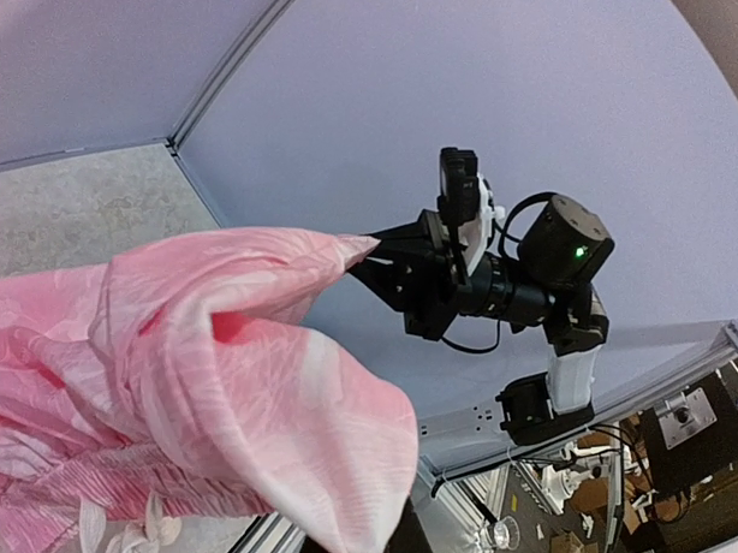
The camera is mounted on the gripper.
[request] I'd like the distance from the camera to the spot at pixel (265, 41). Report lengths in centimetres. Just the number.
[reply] 72.0
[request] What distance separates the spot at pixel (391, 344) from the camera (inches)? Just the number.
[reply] 32.7
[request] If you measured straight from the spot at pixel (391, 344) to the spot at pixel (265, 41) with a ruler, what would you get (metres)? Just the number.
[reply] 0.677
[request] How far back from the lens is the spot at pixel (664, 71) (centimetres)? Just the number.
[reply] 47.6
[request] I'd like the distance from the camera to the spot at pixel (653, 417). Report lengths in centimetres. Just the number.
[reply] 67.5
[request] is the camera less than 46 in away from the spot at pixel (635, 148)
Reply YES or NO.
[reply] YES.
